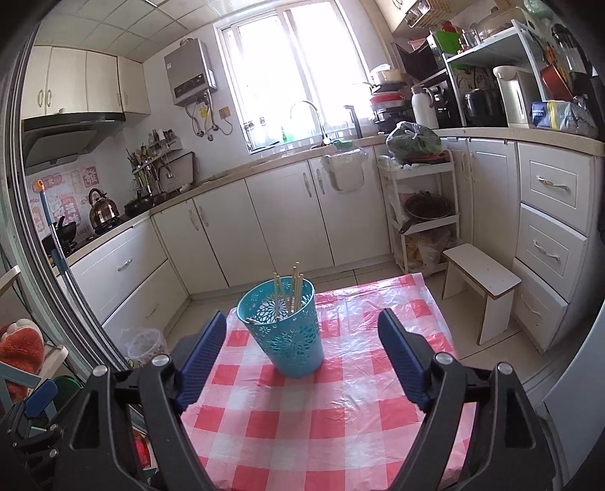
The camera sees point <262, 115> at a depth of 63.1 inches.
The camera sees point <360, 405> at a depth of 12.0 inches.
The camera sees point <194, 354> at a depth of 3.2 inches.
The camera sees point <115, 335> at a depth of 33.8 inches.
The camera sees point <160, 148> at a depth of 60.2 inches.
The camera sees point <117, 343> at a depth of 32.6 inches.
